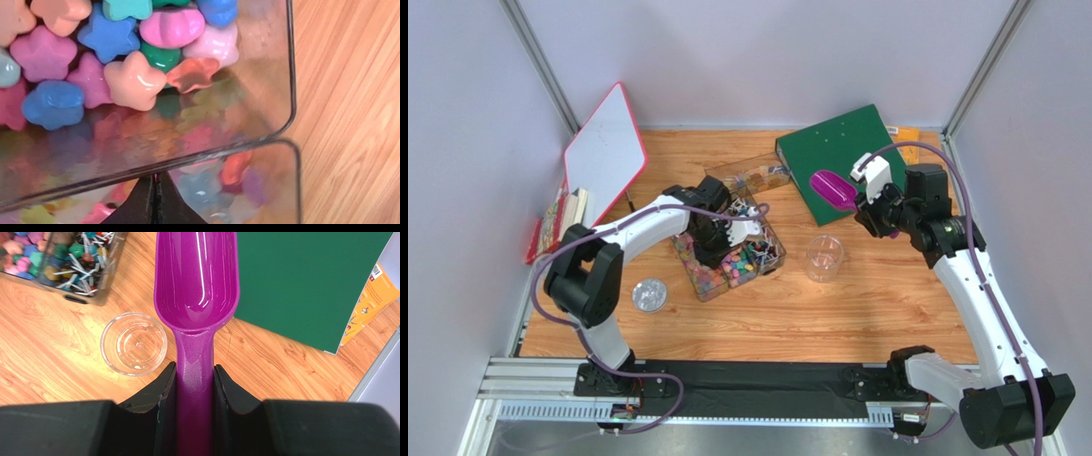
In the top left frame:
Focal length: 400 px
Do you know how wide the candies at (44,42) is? Around 2.3cm.
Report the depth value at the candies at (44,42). Around 15.3cm.
